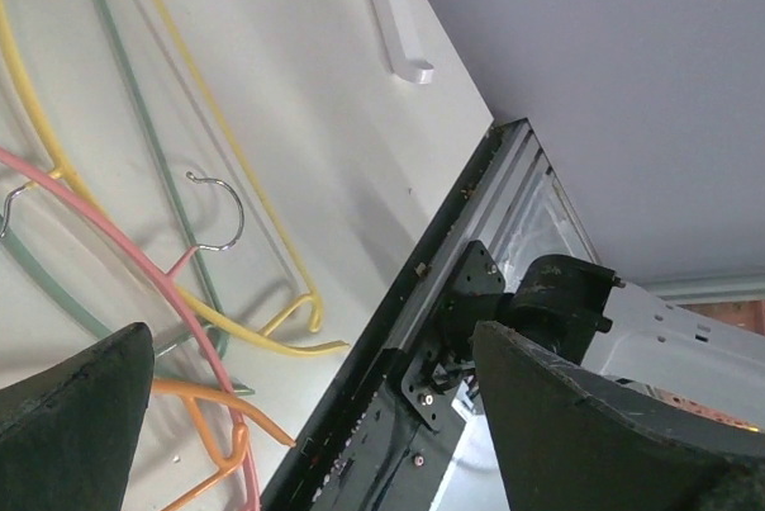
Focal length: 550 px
Is the metal hook seen at (x=218, y=181) leftward or rightward of the gripper?
left
How far forward, along the gripper's axis, is the metal hook seen at (x=218, y=181) from the tips of the jaws? Round it.
20cm
